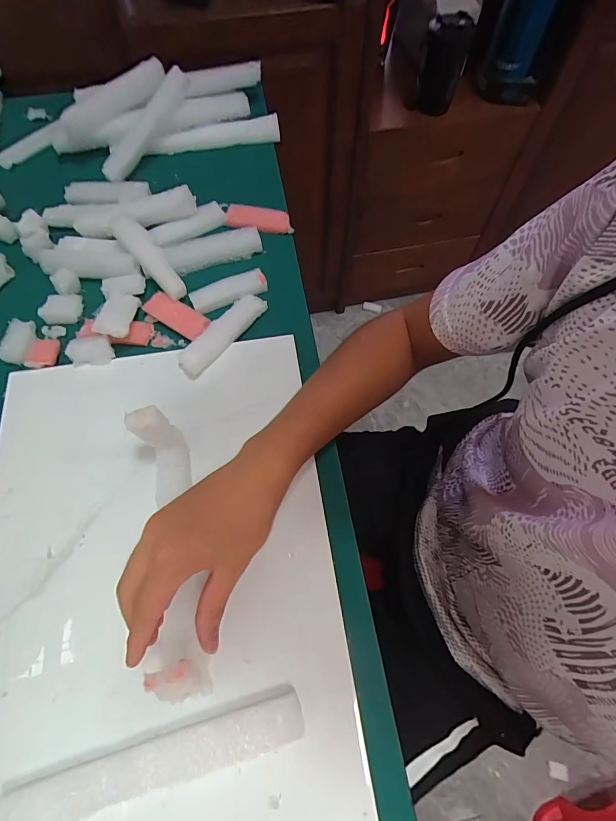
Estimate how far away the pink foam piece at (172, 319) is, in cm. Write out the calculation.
Edges: (149, 299), (202, 332)
Actual span ≈ 7.1 cm
Span in the image = √((202 − 149)² + (332 − 299)²) = 62 px
Focal length ≈ 410 px
Depth = focal length × actual span / span in the image = 410 × 7.1 / 62 = 47.0 cm
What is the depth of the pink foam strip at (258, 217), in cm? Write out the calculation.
Edges: (225, 214), (290, 224)
Actual span ≈ 8.3 cm
Span in the image = √((290 − 225)² + (224 − 214)²) = 66 px
Depth = focal length × actual span / span in the image = 410 × 8.3 / 66 = 51.6 cm
